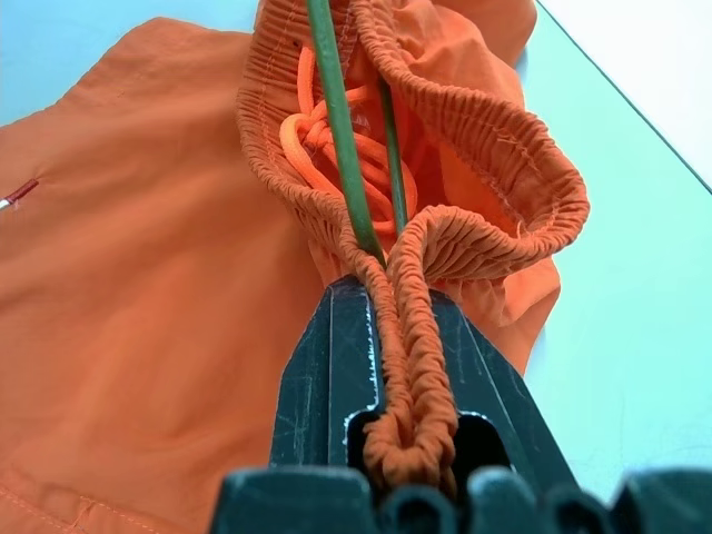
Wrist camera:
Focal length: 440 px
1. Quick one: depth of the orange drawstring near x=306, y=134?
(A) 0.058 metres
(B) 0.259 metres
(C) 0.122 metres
C
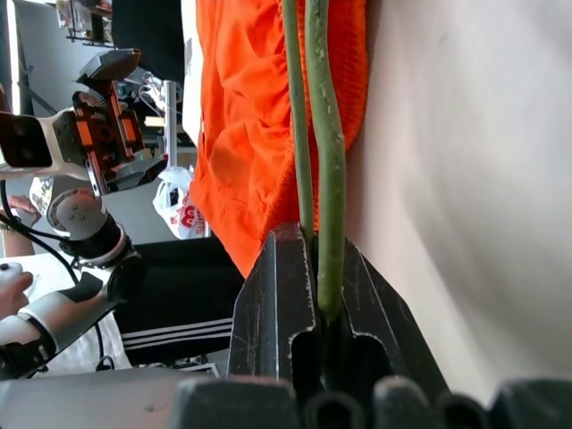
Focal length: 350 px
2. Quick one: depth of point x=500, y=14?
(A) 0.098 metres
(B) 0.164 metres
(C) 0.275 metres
A
